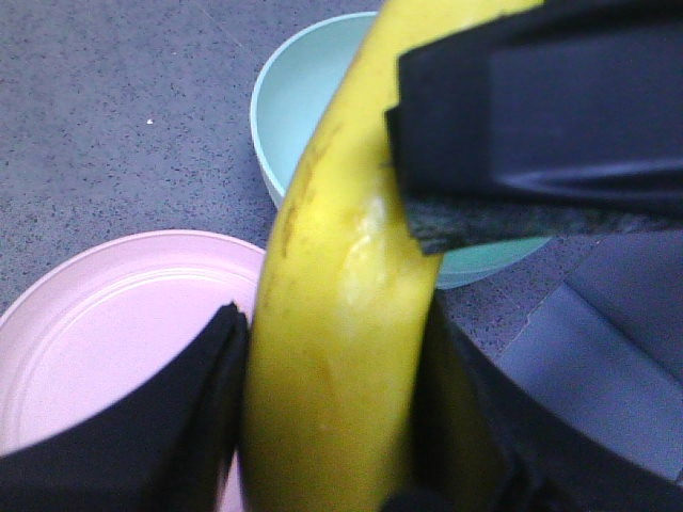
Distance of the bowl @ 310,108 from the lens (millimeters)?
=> The bowl @ 310,108 sits about 371 millimeters away.
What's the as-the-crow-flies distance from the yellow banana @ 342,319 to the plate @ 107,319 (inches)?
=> That's roughly 10.2 inches.
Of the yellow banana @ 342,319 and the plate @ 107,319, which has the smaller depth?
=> The yellow banana is in front.
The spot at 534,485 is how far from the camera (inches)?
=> Somewhere near 2.5 inches.
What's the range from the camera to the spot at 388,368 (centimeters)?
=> Roughly 10.3 centimeters.
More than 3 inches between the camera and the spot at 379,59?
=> Yes
